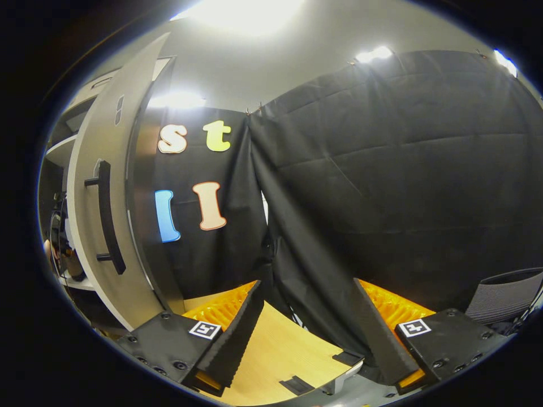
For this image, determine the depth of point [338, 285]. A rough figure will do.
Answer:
Somewhere near 29 inches.
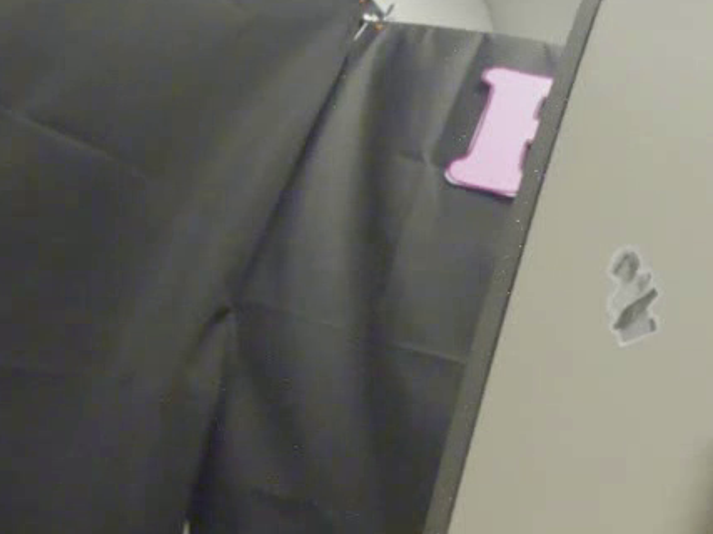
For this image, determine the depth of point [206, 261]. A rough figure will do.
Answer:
Somewhere near 31 inches.
